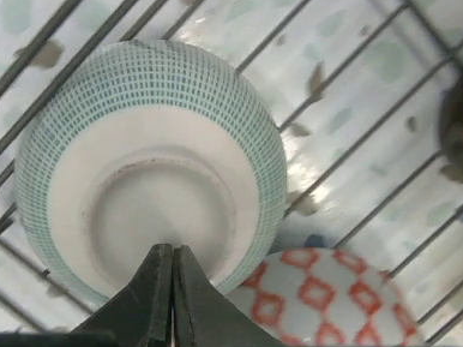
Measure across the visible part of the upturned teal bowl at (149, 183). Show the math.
True size ≈ 9.7 cm
Edge pixels: (15, 180), (285, 158)
Size in pixels = √((285 - 15)² + (180 - 158)²) = 271 px
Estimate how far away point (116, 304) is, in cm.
9.3
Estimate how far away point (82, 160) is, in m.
0.149
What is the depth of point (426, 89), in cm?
22.0
